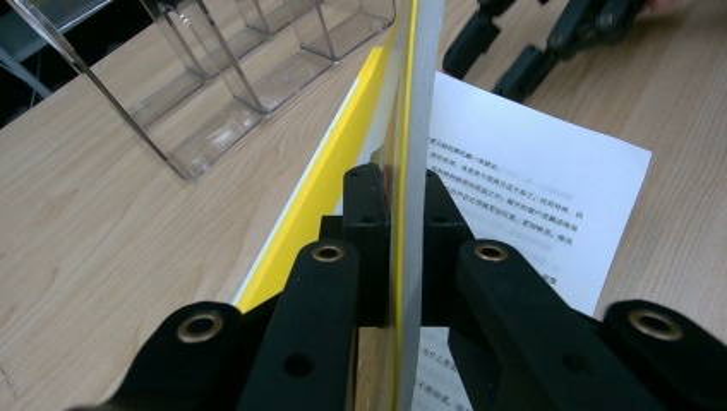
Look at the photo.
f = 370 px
Along the viewing direction, how far away is the printed page at column 523, row 180? 17 cm
Guess how far pixel column 170, row 59 is from the lens. 40 cm
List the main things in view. Black gripper, yellow and white folder, printed paper, clear plastic rack, wooden table, another black robot part
Give me the range from the camera to pixel column 35, row 288. 25 cm
What is the distance between the organizer at column 232, row 84 and the printed page at column 523, row 180, measured point to point? 23 cm
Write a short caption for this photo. Black gripper holding a folder upright over a desk
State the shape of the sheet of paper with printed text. Rectangular
